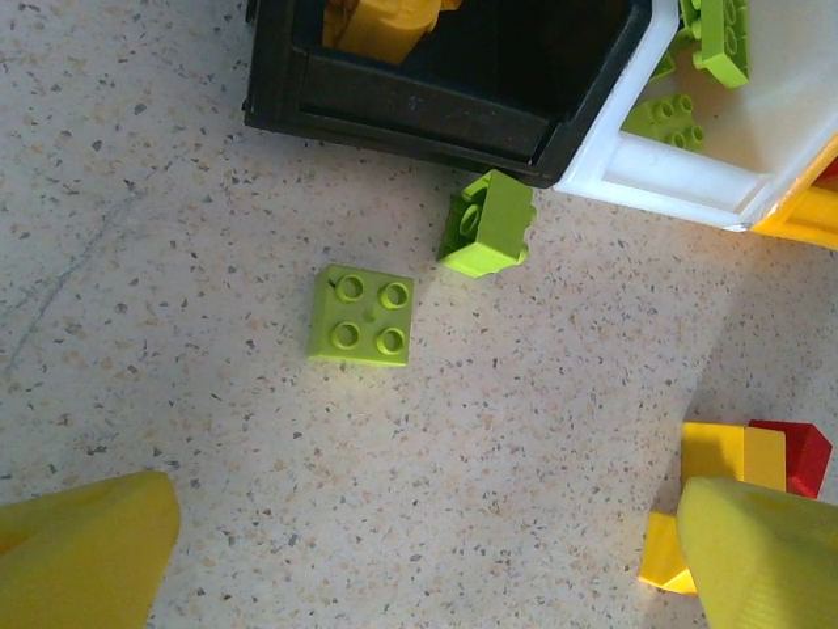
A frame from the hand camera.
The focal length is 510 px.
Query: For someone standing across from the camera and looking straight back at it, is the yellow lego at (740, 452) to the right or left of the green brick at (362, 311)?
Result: left
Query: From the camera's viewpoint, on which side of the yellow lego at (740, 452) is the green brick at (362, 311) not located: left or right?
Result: right
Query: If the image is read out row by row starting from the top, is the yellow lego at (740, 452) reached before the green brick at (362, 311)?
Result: no
